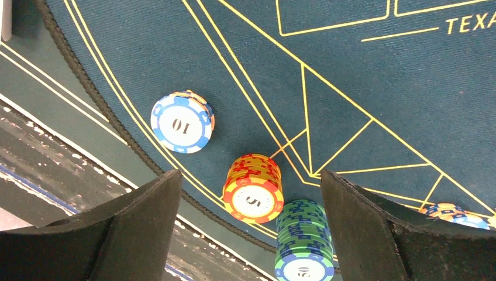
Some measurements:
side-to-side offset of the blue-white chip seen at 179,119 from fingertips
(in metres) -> left by 0.045 metres
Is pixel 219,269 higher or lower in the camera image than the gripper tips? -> lower
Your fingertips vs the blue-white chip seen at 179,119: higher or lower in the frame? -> lower
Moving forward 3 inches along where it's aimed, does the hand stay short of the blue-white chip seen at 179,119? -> no
